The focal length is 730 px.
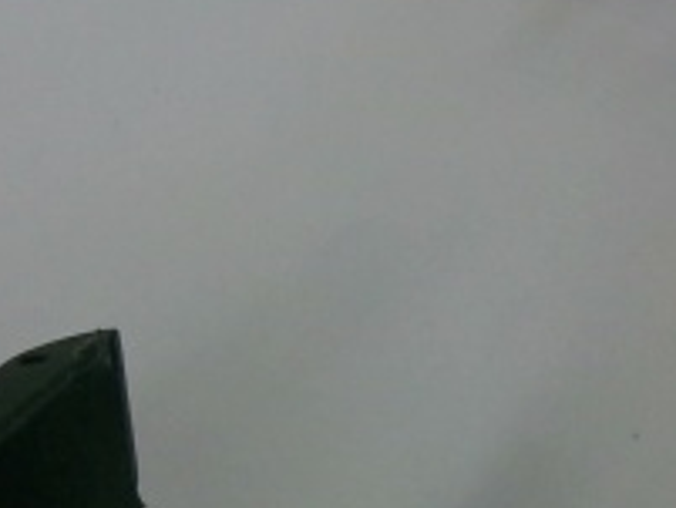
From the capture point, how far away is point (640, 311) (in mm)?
195

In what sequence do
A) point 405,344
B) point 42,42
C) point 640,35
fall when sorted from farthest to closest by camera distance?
point 42,42
point 640,35
point 405,344

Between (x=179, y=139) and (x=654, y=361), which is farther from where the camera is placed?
(x=179, y=139)

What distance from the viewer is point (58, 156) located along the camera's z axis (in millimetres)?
258

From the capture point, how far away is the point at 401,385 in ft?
0.61

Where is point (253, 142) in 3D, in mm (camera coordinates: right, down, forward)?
(-27, -37, 255)

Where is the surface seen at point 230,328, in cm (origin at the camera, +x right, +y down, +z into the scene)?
(-2.9, 2.1, 20.5)

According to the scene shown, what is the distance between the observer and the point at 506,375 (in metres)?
0.19

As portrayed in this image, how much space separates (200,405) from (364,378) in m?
0.04

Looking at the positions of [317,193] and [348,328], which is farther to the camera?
[317,193]

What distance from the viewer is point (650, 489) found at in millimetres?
162

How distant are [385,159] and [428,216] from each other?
1.16 inches

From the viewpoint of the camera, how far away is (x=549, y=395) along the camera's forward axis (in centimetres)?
18.1

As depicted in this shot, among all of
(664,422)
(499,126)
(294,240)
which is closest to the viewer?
(664,422)

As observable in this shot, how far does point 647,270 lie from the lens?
0.20 metres

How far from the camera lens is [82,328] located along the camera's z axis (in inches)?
8.25

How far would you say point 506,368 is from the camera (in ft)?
0.62

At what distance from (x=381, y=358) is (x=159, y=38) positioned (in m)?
0.17

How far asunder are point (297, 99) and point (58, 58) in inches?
3.80

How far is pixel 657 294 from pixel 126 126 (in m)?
0.18

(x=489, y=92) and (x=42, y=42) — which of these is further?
(x=42, y=42)

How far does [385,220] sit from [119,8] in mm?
163

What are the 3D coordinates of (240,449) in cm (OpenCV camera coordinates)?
(-2.3, 4.8, 18.0)
